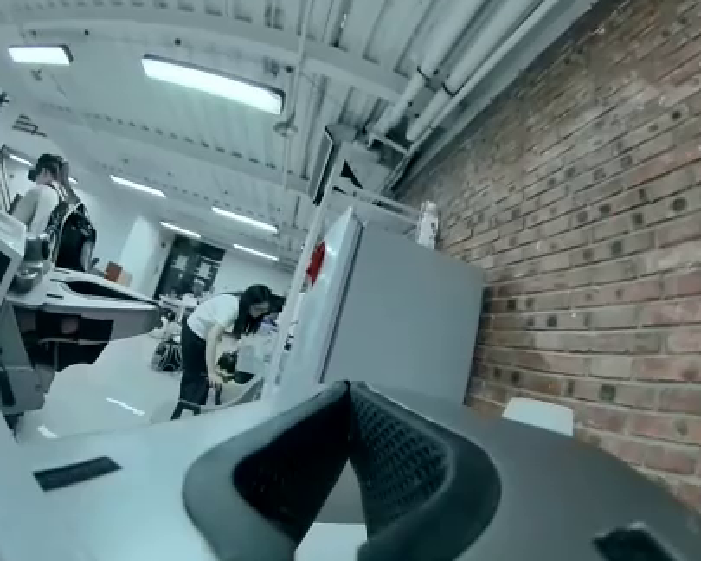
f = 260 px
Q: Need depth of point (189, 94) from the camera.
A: 1.93 metres
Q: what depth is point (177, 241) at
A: 4.56 metres
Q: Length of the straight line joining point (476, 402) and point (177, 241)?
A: 5.48 metres
